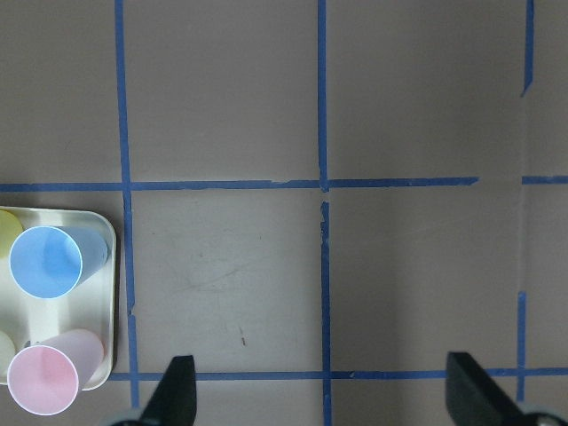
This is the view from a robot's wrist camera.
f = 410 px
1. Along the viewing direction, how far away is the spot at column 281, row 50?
Roughly 486 millimetres from the viewpoint.
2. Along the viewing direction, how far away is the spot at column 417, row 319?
Roughly 507 millimetres from the viewpoint.
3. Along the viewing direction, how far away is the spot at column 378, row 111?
Roughly 490 millimetres from the viewpoint.
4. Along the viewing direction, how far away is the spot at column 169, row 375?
Roughly 129 millimetres from the viewpoint.
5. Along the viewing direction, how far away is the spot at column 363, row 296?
Roughly 506 millimetres from the viewpoint.
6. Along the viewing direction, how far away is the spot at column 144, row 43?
Roughly 487 millimetres from the viewpoint.
